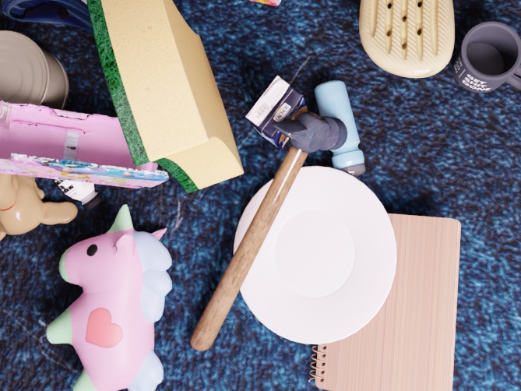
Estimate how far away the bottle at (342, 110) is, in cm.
89.1
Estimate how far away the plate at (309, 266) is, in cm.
86.0
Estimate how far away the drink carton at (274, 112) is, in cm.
85.6
